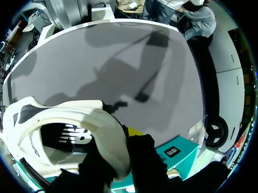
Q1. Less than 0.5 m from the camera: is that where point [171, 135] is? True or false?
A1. true

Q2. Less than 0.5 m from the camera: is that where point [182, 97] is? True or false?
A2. true

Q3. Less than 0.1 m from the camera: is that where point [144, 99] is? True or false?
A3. false

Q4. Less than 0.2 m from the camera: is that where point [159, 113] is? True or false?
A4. false

